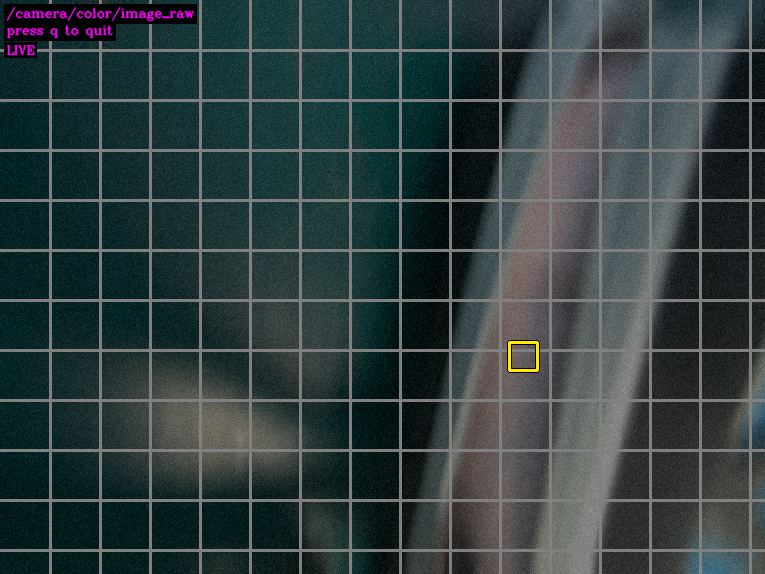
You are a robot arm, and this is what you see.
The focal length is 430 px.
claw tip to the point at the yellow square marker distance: 49 mm.
